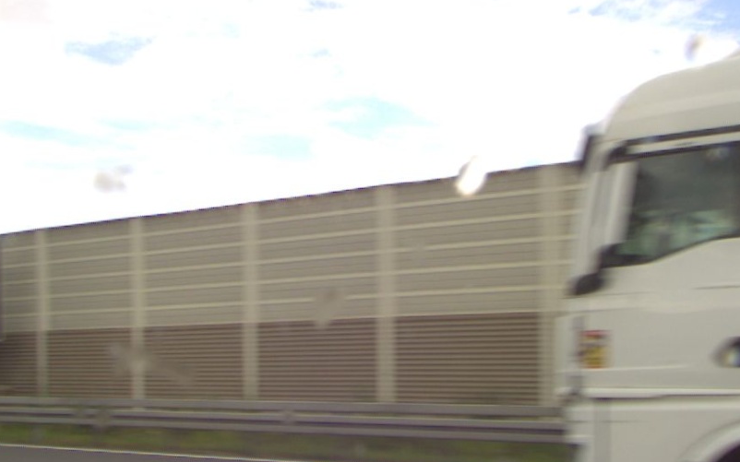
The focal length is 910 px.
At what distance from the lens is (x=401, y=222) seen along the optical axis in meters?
21.6

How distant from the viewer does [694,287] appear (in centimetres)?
586

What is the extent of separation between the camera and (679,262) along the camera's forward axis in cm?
602

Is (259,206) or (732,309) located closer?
(732,309)

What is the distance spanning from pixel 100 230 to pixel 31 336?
4113mm

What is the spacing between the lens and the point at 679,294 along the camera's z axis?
599 centimetres

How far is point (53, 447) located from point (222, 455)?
3571mm

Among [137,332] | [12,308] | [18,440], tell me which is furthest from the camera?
[12,308]

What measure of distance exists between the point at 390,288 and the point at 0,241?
12.8 meters

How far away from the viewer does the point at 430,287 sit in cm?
2105

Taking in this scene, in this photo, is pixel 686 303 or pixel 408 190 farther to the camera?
pixel 408 190

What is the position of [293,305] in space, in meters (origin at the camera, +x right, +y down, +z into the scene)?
(-1.95, 1.83, 22.87)

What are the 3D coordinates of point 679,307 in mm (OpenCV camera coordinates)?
(2003, 489, 5975)

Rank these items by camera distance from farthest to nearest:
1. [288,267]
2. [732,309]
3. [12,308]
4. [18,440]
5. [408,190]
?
[12,308] → [288,267] → [408,190] → [18,440] → [732,309]

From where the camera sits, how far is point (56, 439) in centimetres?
1956

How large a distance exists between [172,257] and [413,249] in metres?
7.48

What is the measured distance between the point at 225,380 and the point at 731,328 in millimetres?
19019

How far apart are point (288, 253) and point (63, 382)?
8.82m

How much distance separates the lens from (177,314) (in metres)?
24.8

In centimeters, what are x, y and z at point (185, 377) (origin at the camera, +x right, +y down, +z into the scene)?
(-508, 383, 2421)

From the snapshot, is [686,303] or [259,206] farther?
[259,206]

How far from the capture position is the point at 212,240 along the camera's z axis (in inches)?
961

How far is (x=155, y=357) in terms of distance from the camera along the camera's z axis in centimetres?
2482
